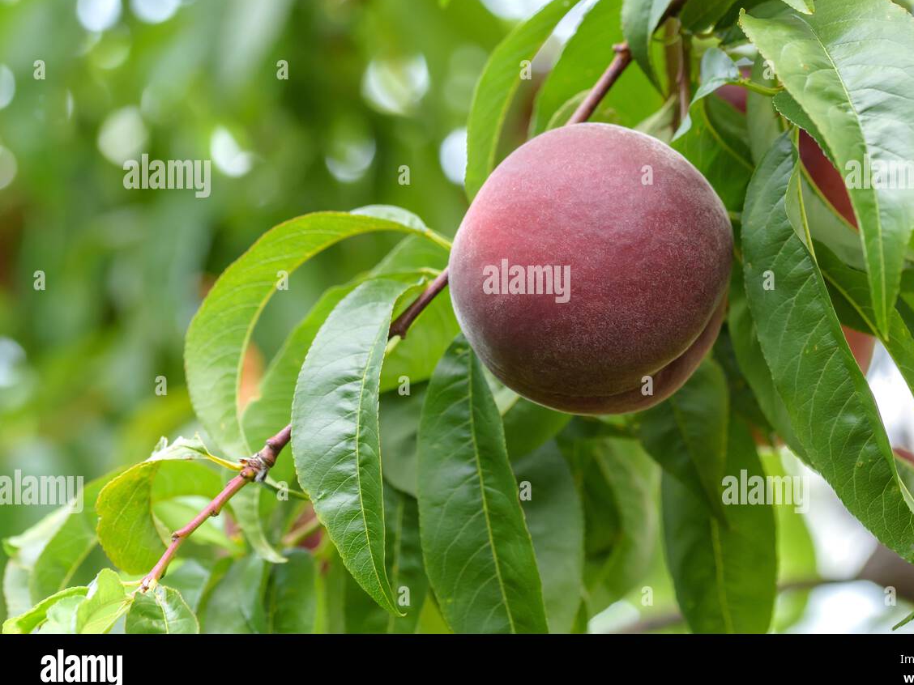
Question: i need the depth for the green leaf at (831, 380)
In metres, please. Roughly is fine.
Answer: 0.37

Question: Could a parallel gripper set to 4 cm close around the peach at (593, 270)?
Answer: No.

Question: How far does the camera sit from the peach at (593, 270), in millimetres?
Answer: 378

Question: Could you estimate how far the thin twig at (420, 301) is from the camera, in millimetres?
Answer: 422

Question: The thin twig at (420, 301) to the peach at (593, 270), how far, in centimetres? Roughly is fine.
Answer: 6

